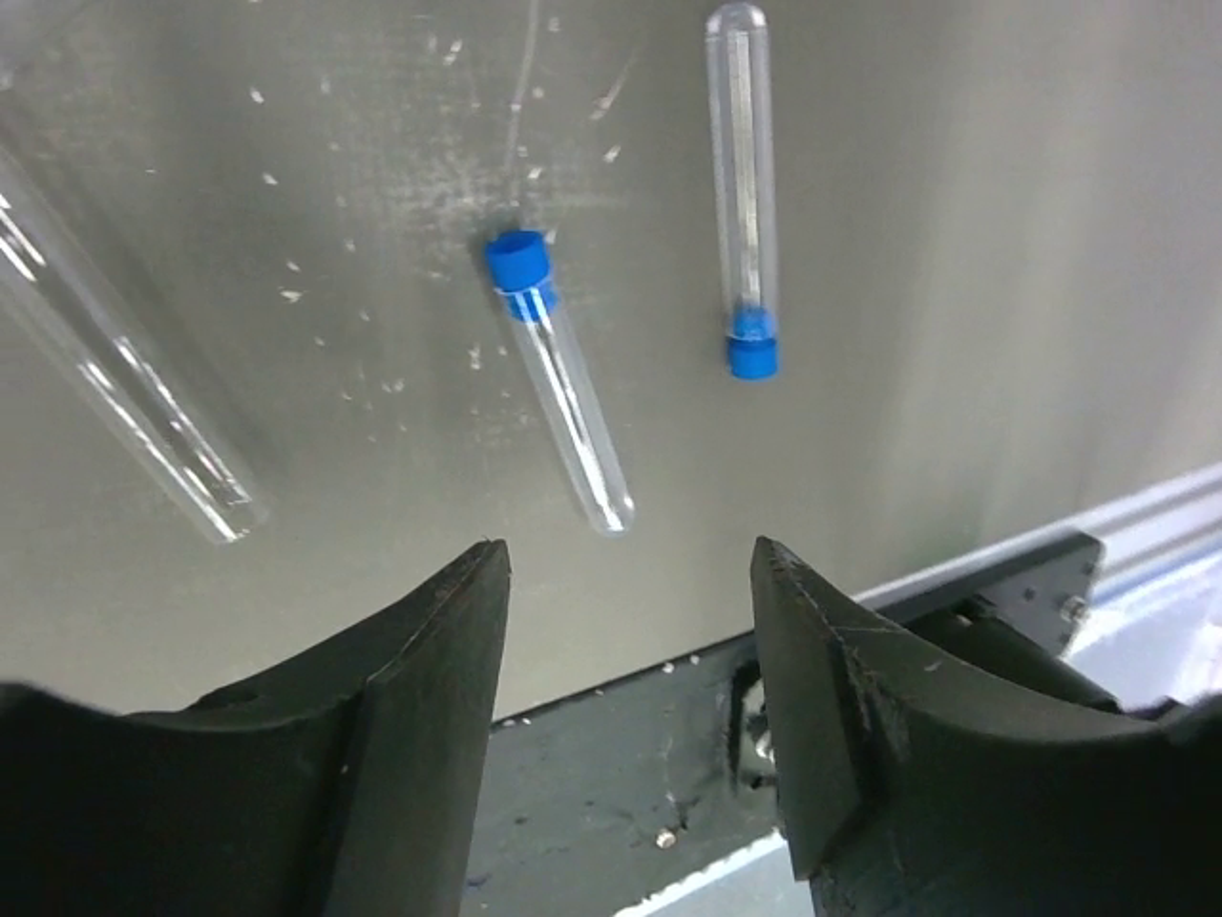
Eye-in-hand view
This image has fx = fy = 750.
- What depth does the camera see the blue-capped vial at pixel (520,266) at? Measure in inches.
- The camera is 6.2 inches from the blue-capped vial at pixel (520,266).
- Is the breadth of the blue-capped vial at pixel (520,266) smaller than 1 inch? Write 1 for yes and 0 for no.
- 1
